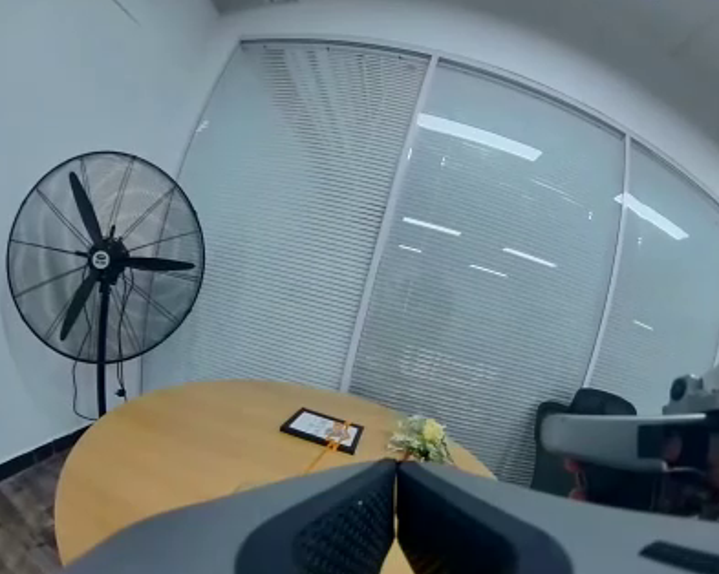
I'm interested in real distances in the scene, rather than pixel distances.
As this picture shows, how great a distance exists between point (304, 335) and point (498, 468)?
1101 mm

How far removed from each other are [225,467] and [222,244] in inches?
40.47

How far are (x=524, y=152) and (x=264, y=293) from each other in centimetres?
134.2

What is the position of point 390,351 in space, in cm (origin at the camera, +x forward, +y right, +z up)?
(112.0, 12.8, -27.0)

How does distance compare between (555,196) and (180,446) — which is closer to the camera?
(180,446)

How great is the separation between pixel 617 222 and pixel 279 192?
162.2 cm

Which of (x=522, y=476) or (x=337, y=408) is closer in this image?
(x=337, y=408)

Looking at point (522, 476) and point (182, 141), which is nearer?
point (522, 476)

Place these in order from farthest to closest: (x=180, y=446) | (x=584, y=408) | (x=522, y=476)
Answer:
(x=522, y=476), (x=584, y=408), (x=180, y=446)

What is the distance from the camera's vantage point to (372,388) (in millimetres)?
1118

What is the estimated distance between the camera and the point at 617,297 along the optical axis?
1004 mm

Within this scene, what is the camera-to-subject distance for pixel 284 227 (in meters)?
1.21

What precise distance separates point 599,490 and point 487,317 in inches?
41.39

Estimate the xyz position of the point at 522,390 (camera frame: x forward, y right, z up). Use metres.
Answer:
(1.038, 0.720, -0.447)

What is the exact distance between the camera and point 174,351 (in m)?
1.24

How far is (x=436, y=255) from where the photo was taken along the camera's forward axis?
1127 millimetres

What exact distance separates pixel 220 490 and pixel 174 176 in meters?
1.47

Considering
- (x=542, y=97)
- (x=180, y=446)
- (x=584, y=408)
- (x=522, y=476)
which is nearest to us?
(x=180, y=446)

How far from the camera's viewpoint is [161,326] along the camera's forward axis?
3.335 feet

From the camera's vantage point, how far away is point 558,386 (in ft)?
3.33

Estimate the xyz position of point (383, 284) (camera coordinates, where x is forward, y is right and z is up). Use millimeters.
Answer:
(1144, 98, 13)

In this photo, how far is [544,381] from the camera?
3.373 feet

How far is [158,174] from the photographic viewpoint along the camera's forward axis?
36.64 inches
